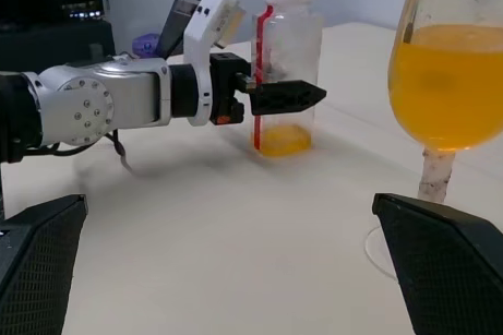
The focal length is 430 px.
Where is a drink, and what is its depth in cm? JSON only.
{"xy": [463, 80], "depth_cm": 20.3}
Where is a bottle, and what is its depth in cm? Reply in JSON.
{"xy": [286, 44], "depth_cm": 36.7}
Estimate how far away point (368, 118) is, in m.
0.458
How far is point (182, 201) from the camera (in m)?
0.354
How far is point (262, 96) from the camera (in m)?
0.374
